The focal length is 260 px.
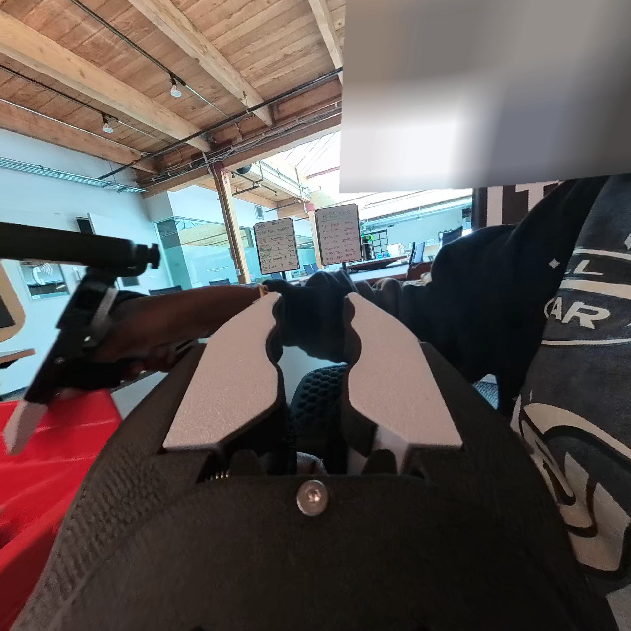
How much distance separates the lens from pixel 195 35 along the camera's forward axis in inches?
104.09

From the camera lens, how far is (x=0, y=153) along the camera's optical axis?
3.38m

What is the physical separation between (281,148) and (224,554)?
5.10 metres

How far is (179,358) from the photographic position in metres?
0.27

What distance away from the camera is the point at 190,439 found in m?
0.06

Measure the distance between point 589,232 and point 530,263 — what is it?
0.06 m

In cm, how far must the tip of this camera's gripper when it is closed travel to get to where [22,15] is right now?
421.7

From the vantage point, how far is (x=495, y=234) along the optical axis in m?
0.29

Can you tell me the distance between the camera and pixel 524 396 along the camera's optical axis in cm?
18.2

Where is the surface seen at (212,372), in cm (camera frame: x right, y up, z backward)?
(-3.2, -1.7, -8.2)

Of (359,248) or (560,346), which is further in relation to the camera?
(359,248)

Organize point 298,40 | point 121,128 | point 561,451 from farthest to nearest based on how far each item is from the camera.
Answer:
point 121,128, point 298,40, point 561,451

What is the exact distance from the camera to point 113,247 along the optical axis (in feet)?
0.70

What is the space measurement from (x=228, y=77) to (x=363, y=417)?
14.099 feet

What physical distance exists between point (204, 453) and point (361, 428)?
0.04 m

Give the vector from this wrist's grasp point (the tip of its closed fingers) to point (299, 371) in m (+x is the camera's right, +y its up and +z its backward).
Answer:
(-0.028, -0.107, -0.316)

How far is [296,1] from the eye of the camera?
2.60 metres

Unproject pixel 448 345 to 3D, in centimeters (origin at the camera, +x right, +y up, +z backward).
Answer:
(15.4, -3.5, -30.6)

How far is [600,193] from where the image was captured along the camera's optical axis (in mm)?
188

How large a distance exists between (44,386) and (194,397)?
0.642 feet

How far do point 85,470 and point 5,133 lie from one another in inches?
219.44

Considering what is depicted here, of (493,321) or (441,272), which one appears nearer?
(493,321)

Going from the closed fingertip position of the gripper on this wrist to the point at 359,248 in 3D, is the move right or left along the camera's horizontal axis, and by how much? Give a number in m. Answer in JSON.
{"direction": "right", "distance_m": 0.266}

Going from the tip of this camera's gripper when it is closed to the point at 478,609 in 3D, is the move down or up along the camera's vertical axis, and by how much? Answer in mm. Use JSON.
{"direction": "down", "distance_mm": 51}

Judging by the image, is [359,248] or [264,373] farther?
[359,248]

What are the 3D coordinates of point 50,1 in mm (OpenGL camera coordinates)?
(-2242, 2651, -2237)

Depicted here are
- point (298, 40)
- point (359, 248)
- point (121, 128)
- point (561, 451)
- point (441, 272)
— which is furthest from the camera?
point (121, 128)
